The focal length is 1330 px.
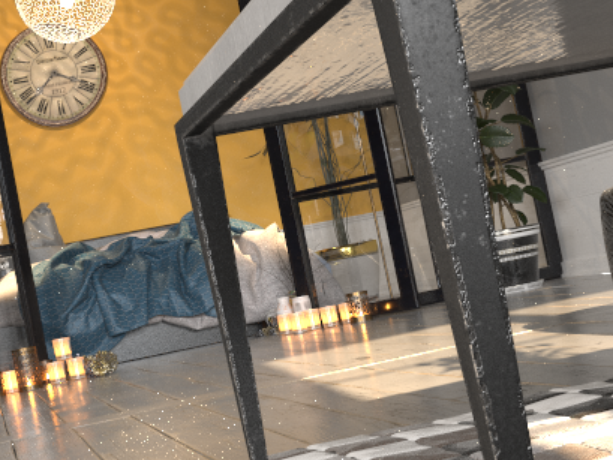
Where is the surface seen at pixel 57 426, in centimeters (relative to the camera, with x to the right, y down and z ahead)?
(-67, 53, 356)

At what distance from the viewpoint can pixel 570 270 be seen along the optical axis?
22.3 feet

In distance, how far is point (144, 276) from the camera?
6820mm

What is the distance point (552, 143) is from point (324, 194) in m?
1.21

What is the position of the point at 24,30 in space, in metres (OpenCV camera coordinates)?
(-1.92, -1.36, 8.91)

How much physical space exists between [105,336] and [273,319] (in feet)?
2.82

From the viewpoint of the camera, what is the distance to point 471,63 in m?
1.33

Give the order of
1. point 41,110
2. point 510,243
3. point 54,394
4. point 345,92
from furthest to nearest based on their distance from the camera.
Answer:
point 41,110, point 510,243, point 54,394, point 345,92

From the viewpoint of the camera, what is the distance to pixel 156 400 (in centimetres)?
382

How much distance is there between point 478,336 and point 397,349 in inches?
131

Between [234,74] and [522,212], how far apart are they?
589 centimetres

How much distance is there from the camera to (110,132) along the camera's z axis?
356 inches

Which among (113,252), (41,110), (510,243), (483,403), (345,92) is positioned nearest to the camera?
(483,403)

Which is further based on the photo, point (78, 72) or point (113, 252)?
point (78, 72)

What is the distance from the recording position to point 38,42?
8.93 m

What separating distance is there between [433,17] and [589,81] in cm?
572

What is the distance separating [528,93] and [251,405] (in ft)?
18.8

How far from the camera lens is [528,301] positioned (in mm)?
5251

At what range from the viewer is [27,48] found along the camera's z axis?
29.2ft

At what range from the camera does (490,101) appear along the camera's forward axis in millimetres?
6557

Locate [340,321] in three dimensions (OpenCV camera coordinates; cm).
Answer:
(16, 44, 644)

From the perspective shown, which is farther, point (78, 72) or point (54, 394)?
point (78, 72)

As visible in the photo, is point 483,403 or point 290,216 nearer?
point 483,403
